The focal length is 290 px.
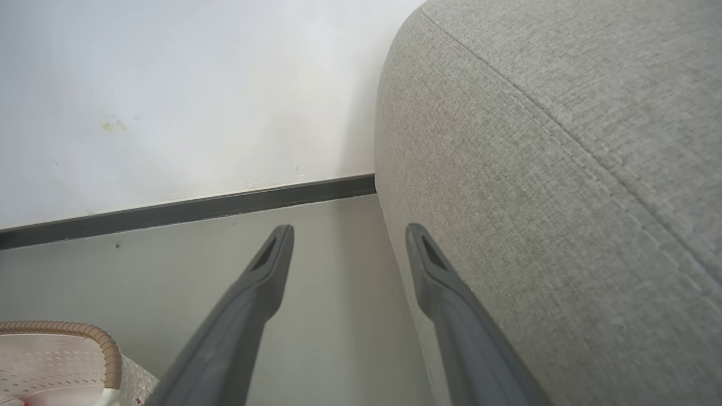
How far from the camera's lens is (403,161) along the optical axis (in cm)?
23.4

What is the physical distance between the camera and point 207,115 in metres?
0.407

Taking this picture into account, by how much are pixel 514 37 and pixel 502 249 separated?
118 millimetres

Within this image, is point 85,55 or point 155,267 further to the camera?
point 155,267

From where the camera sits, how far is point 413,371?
0.334 m

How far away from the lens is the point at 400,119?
23.9 cm

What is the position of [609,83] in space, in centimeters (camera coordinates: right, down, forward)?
(9.5, -4.6, 10.8)

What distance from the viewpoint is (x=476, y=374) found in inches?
2.27

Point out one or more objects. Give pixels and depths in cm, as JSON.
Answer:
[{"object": "thin dark grey skirting strip", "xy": [193, 209], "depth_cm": 51.7}]

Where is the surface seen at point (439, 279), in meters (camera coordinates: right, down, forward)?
(0.024, 0.023, 0.083)

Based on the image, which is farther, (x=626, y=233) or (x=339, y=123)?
(x=339, y=123)

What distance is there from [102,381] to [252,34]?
0.462m

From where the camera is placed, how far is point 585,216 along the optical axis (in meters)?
0.091

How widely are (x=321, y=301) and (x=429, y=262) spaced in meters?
0.350

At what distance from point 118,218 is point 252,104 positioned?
0.355 metres

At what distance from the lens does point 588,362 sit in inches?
3.13

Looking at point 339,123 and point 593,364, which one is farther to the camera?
point 339,123

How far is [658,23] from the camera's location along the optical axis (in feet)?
0.385
